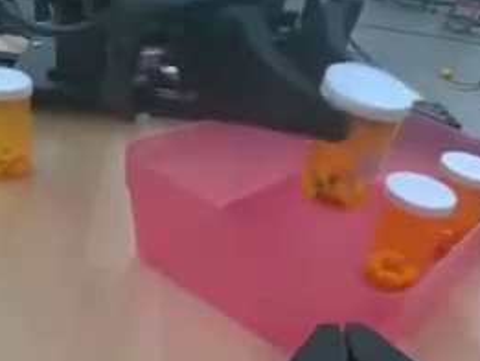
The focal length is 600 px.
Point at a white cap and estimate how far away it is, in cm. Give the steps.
Position in the image: (363, 89)
Endpoints: (325, 78), (410, 107)
Span in the image = √((410 − 325)² + (107 − 78)²) = 90 px
True span ≈ 4.4 cm
Distance from the camera = focal length × true span ÷ span in the image = 600 × 4.4 ÷ 90 = 29.3 cm
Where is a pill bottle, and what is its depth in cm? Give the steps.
Position in the image: (420, 199)
Endpoints: (377, 226), (442, 241)
Span in the image = √((442 − 377)² + (241 − 226)²) = 67 px
True span ≈ 4.1 cm
Distance from the camera = focal length × true span ÷ span in the image = 600 × 4.1 ÷ 67 = 36.7 cm
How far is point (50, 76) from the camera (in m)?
0.540
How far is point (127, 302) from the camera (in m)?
0.339
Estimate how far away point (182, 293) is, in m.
0.355
